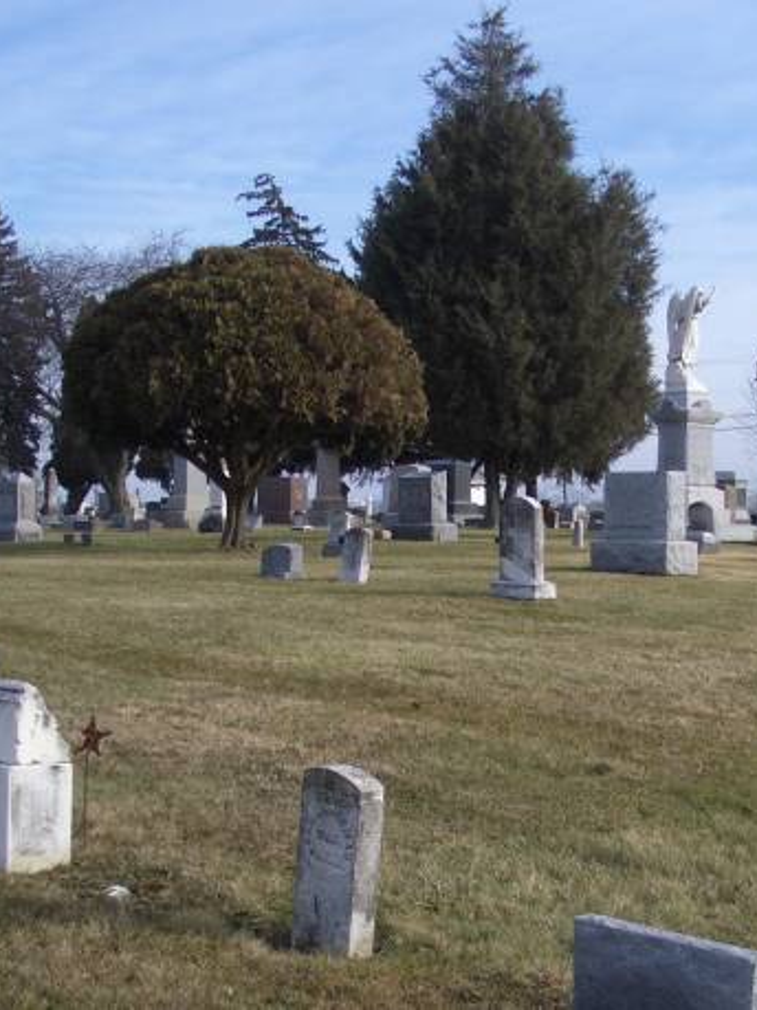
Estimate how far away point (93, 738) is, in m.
6.035
